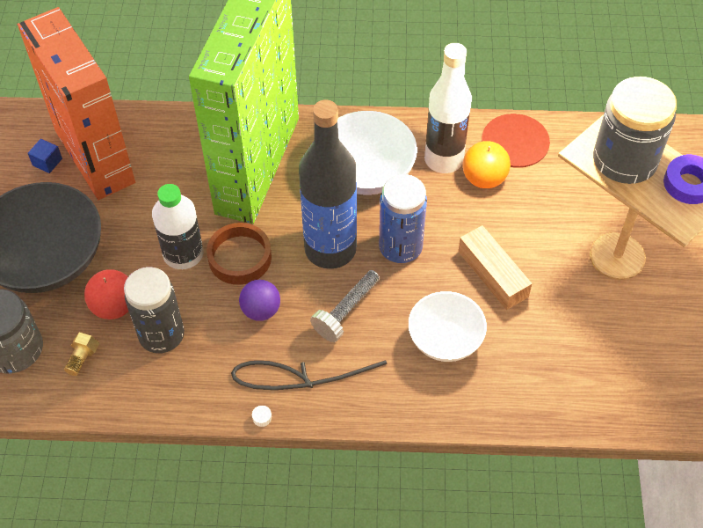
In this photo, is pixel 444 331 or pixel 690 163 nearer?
pixel 690 163

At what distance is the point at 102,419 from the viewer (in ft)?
4.74

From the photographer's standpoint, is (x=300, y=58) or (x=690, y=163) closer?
(x=690, y=163)

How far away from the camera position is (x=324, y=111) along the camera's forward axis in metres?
1.34

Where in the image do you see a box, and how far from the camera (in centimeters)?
(245,102), 142.5 centimeters

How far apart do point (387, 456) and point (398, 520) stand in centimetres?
14.1

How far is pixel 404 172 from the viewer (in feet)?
5.35

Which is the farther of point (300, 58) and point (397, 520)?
point (300, 58)

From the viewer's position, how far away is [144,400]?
1.46 m

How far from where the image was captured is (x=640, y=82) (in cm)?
134.0

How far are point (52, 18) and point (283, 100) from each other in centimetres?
34.2

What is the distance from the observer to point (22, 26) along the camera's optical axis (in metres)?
1.51

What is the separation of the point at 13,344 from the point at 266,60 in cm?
50.1

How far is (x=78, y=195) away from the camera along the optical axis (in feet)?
5.16

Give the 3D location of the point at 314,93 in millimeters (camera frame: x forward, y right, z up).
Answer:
(2851, -97, 443)

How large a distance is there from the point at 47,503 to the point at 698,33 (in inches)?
80.65

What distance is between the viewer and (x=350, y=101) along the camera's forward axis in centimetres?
283.6

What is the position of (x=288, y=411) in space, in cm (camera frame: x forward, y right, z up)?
(144.8, -8.3, -19.5)
